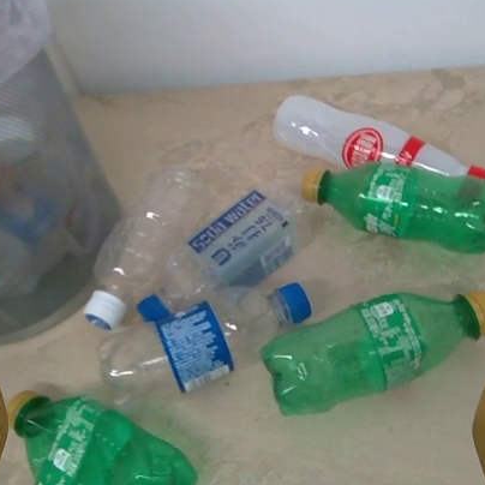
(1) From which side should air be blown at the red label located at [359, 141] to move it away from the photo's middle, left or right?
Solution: left
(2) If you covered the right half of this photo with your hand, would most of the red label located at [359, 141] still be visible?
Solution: no
